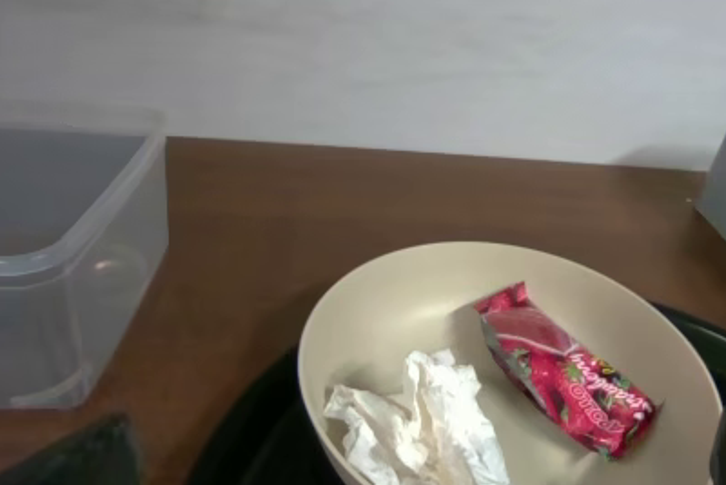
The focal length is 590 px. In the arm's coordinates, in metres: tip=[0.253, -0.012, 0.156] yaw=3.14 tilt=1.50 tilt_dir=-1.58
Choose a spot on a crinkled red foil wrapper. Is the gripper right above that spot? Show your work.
Crinkled red foil wrapper: pixel (588, 400)
Where the gripper would land: below the image
Offset right in the image ≈ 0.095 m
Offset up in the image ≈ 0.150 m
Image right, in the arm's axes = (cos(yaw), sin(yaw)) = (cos(3.14), sin(3.14)) = (-1.000, 0.002)
Image up, in the arm's axes = (-sin(yaw), cos(yaw)) = (-0.002, -1.000)
Move = offset right × image right + offset up × image up = 0.095 × (-1.000, 0.002) + 0.150 × (-0.002, -1.000) = (-0.095, -0.150) m
New position = tip + move = (0.253, -0.012) + (-0.095, -0.150) = (0.158, -0.162) m
Length of the move = √((-0.095)² + (-0.150)²) = 0.178 m
Lined up (within 0.02 m)? 0.178 ≥ 0.02, so no
